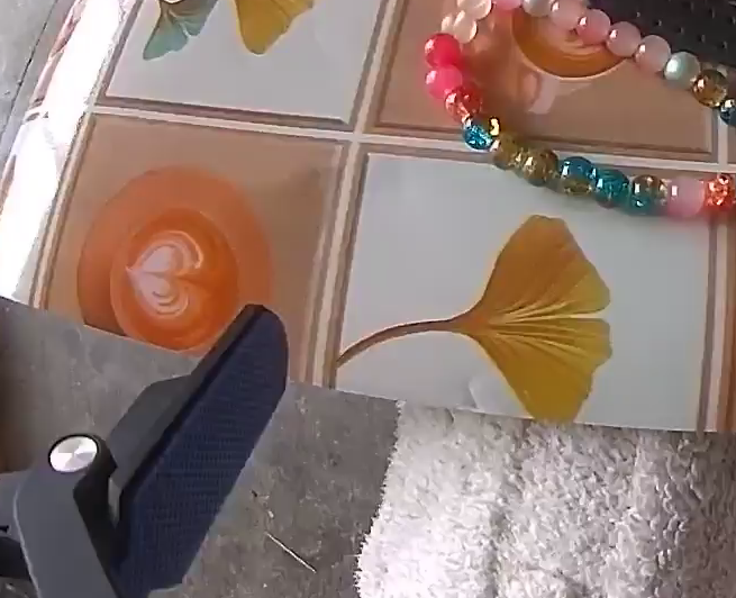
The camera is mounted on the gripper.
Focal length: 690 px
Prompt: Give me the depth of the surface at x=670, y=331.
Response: approx. 6.2 inches

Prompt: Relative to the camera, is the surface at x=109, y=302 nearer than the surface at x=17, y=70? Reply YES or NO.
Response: YES

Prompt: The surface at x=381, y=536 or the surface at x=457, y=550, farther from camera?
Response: the surface at x=381, y=536

